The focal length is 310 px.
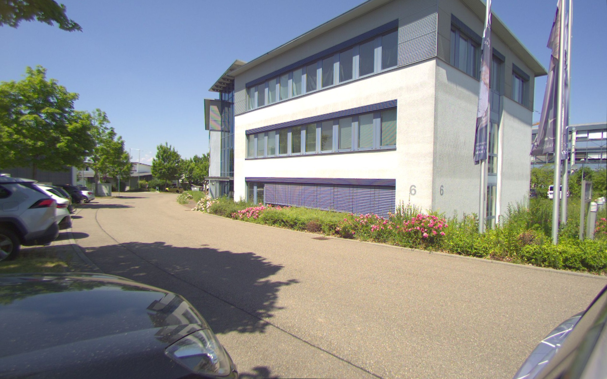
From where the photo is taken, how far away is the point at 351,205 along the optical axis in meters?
15.1

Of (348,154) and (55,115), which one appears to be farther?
(55,115)

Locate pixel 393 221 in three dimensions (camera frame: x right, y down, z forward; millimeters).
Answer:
(2934, 1082, 9758)

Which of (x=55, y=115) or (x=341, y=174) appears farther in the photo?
(x=55, y=115)

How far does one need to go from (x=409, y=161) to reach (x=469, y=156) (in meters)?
3.41

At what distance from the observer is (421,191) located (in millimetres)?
12245

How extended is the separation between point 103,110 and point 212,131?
15070mm

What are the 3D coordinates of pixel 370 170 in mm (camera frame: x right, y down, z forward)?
(3172, -660, 14125)

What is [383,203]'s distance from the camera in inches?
538

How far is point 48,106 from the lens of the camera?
64.6 ft

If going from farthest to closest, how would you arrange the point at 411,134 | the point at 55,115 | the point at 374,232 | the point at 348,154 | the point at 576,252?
the point at 55,115 → the point at 348,154 → the point at 411,134 → the point at 374,232 → the point at 576,252

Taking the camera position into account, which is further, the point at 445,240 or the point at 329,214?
the point at 329,214

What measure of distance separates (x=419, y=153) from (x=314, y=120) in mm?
6540

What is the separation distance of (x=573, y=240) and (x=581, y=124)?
52.2 metres

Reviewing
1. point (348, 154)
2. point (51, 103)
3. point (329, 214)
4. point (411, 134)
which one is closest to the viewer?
point (329, 214)

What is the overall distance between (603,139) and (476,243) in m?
53.1

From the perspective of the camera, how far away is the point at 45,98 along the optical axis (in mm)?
19777

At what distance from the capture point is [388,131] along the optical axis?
13.6m

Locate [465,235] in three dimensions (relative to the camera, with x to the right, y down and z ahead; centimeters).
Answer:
(428, 124, 811)

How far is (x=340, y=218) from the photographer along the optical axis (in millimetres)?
10834

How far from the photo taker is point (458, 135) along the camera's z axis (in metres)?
13.1

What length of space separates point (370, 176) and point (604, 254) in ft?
28.3

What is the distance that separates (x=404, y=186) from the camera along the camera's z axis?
12827 mm
